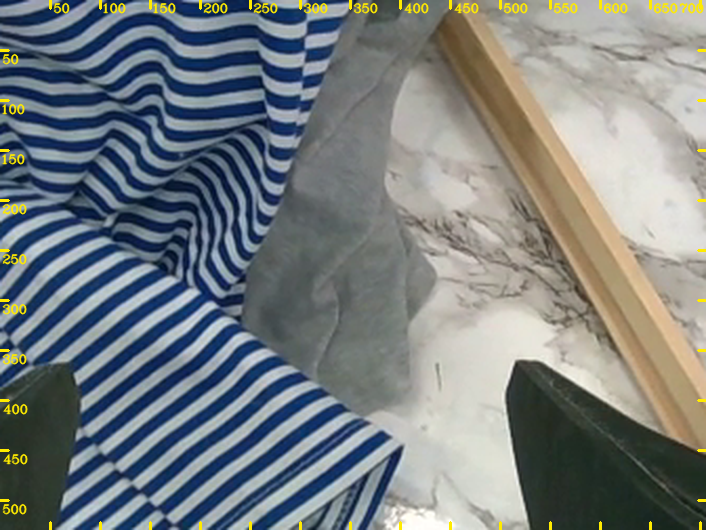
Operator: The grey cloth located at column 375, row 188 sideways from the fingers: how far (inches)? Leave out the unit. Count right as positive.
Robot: 1.2
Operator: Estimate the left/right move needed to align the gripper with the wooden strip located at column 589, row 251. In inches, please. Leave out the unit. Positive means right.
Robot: 5.1
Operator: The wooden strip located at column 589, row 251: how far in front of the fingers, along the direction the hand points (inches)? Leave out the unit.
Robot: 6.6
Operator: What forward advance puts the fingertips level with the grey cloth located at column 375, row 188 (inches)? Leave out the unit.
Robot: 7.7
